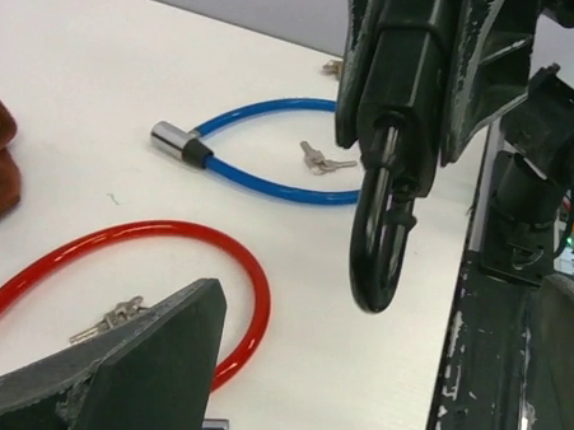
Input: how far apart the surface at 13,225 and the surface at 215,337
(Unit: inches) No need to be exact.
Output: 15 in
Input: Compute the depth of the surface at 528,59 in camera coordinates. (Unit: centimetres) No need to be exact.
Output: 21 cm
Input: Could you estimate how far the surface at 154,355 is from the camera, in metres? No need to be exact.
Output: 0.11 m
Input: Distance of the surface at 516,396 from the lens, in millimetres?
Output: 388 mm
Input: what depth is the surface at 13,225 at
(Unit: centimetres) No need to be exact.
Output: 48 cm
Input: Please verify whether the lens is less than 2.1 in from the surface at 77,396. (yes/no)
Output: no
